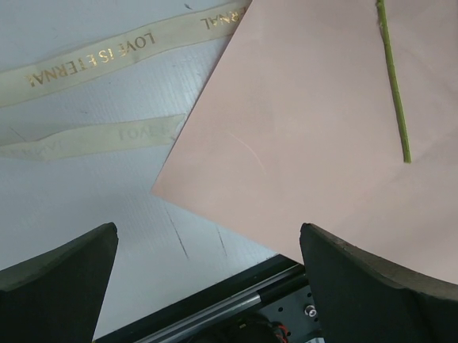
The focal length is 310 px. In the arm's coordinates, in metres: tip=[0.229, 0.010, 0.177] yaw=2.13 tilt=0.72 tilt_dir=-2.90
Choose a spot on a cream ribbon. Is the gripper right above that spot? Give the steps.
Cream ribbon: pixel (30, 82)
Where the gripper would land: (165, 178)
Error right in the picture ≈ -0.107 m
Error up in the picture ≈ 0.085 m
Picture right, in the arm's axes = (cos(yaw), sin(yaw)) = (cos(2.13), sin(2.13)) = (-0.531, 0.848)
Picture up, in the arm's axes = (-sin(yaw), cos(yaw)) = (-0.848, -0.531)
Move = error right · picture right + error up · picture up = -0.107 · (-0.531, 0.848) + 0.085 · (-0.848, -0.531) = (-0.015, -0.136) m
Target = tip + move = (0.229, 0.010) + (-0.015, -0.136) = (0.214, -0.126) m
Distance to move = √((-0.015)² + (-0.136)²) = 0.137 m
Lined up (within 0.02 m)? 0.137 ≥ 0.02, so no
